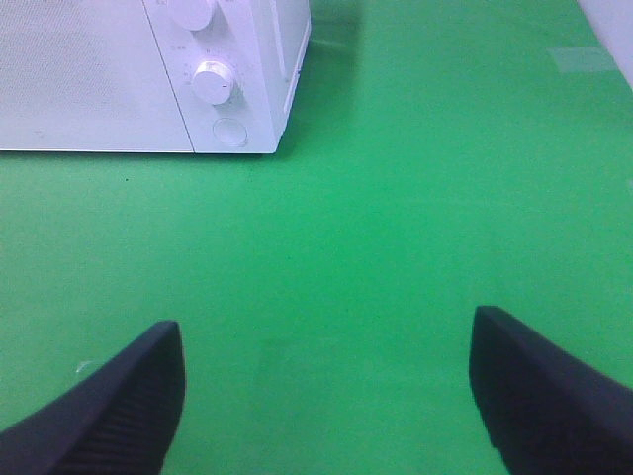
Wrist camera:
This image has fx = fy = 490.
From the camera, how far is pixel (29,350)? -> 38.7 centimetres
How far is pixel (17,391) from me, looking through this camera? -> 36.4 centimetres
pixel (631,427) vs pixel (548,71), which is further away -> Pixel (548,71)
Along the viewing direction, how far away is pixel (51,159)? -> 55.1 centimetres
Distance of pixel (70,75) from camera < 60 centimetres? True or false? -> True
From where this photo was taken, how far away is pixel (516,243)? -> 44.6 centimetres
